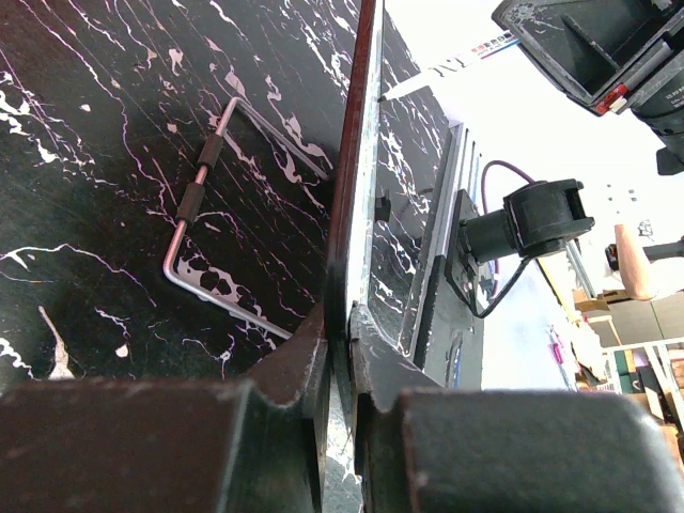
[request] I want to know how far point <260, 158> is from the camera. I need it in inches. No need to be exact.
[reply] I'd say 12 inches.
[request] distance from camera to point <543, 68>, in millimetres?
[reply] The depth is 270 millimetres.
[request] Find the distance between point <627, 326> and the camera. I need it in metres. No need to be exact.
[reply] The depth is 3.60 metres.
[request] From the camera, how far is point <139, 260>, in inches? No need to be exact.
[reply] Depth: 8 inches.
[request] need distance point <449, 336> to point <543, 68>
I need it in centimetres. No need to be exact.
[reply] approx 29 centimetres
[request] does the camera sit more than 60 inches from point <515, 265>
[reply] no
